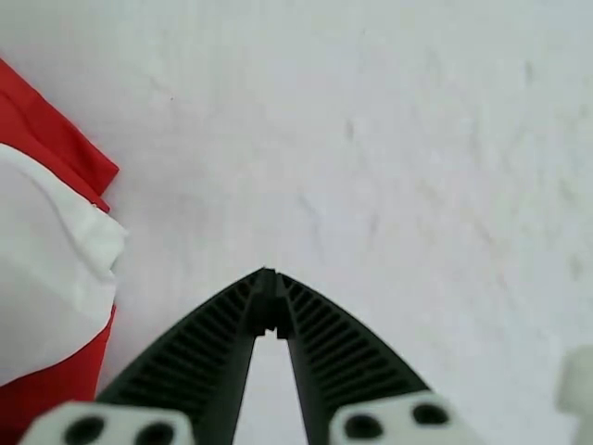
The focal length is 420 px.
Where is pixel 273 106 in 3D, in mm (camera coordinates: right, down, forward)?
(-10, -51, 184)

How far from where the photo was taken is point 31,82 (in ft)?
0.62

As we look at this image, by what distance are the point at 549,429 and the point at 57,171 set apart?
0.771 feet

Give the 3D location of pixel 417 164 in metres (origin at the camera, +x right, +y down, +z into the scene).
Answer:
(0.053, -0.025, 0.182)

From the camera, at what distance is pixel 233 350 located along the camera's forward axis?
97mm

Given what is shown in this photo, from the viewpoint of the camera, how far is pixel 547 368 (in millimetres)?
183

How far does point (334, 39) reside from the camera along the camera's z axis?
18.2 cm

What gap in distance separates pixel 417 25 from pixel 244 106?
3.23 inches

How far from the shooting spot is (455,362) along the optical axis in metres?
0.18

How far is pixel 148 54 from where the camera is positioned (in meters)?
0.19

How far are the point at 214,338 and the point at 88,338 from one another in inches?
3.87

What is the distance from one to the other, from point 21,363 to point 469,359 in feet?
0.59

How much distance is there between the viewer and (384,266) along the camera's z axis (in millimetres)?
185

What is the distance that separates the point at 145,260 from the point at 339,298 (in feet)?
0.29

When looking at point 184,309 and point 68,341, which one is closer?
point 68,341

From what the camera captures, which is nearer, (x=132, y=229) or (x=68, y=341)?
(x=68, y=341)

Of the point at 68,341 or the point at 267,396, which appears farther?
the point at 267,396

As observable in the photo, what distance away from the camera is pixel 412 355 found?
186 millimetres

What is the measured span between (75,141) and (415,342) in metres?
0.17

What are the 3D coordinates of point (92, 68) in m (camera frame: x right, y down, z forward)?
(-0.091, -0.069, 0.188)

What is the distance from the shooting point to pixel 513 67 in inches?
7.02
